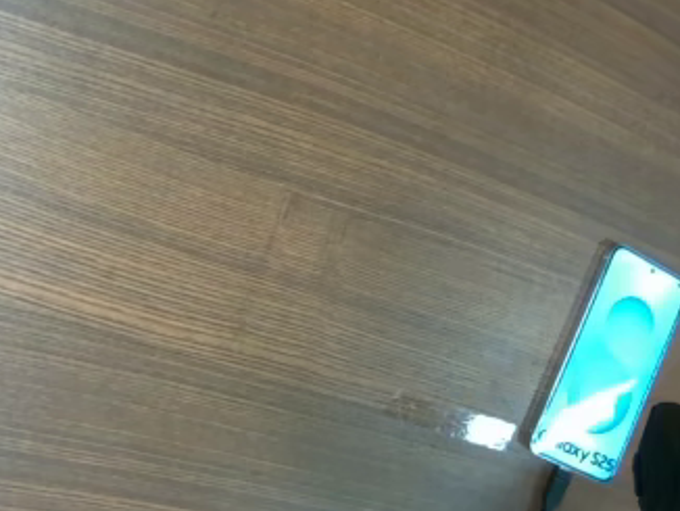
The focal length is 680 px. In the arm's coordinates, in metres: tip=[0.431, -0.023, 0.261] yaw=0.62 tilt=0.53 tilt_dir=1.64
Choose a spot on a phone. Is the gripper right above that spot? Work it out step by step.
Phone: pixel (635, 303)
Where the gripper would land: (158, 260)
Gap right in the picture ≈ 0.307 m
Gap up in the picture ≈ -0.035 m
Picture right, in the arm's axes = (cos(yaw), sin(yaw)) = (cos(0.62), sin(0.62)) = (0.814, 0.581)
Picture up, in the arm's axes = (-sin(yaw), cos(yaw)) = (-0.581, 0.814)
Move = gap right · picture right + gap up · picture up = 0.307 · (0.814, 0.581) + (-0.035) · (-0.581, 0.814) = (0.270, 0.150) m
New position = tip + move = (0.431, -0.023) + (0.270, 0.150) = (0.701, 0.127) m
Length of the move = √(0.270² + 0.150²) = 0.309 m
Lined up (within 0.02 m)? 0.309 ≥ 0.02, so no
